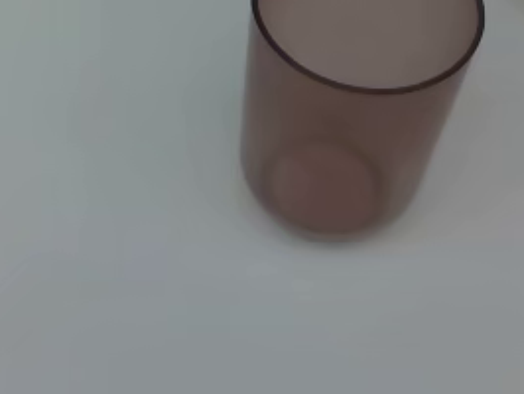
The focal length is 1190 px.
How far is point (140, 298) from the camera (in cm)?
39.3
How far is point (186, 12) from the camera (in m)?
0.471
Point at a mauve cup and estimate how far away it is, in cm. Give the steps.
Pixel: (367, 30)
Edges: (247, 70), (459, 86)
Span in pixels = √((459 - 247)² + (86 - 70)²) = 213 px
Actual span ≈ 6.2 cm
Distance from the camera = focal length · actual span / span in pixels = 1190 · 6.2 / 213 = 34.6 cm
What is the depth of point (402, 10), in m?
0.364
